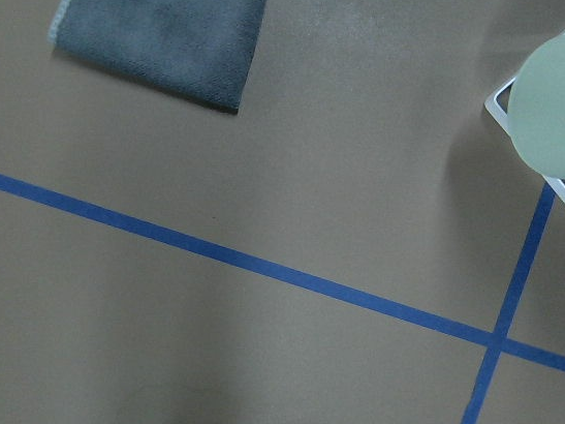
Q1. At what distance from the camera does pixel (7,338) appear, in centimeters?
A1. 31.6cm.

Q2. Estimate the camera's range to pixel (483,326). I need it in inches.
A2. 12.7in.

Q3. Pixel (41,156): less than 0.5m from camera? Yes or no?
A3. Yes.

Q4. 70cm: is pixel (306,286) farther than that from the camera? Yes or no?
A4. No.

